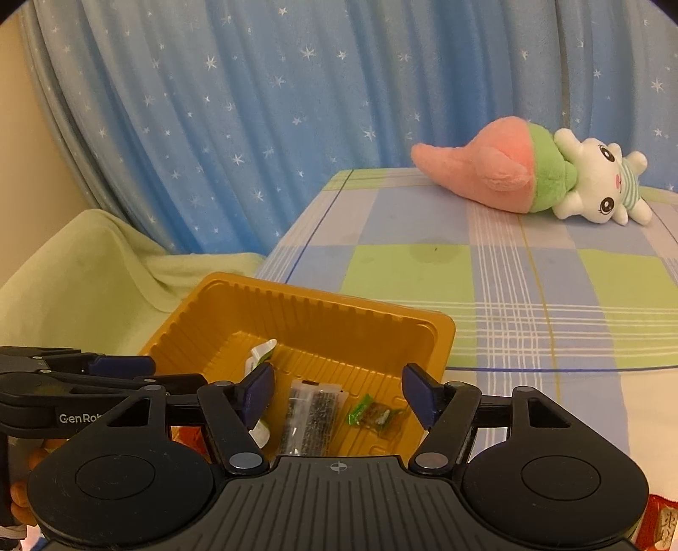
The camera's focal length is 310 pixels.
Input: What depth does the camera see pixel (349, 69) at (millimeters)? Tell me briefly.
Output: The range from the camera to pixel (349, 69) is 501 millimeters.
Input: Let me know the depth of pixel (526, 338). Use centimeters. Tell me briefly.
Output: From the viewpoint of this photo, pixel (526, 338) is 25.8 centimeters away.
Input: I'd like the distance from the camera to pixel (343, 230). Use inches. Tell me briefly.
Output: Measured from the camera, pixel (343, 230) is 18.0 inches away.
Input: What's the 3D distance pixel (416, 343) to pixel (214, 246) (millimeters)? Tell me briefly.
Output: The Euclidean distance from pixel (416, 343) to pixel (214, 246) measures 938 millimeters.
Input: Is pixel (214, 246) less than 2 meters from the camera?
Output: yes
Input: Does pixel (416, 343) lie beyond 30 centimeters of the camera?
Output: no
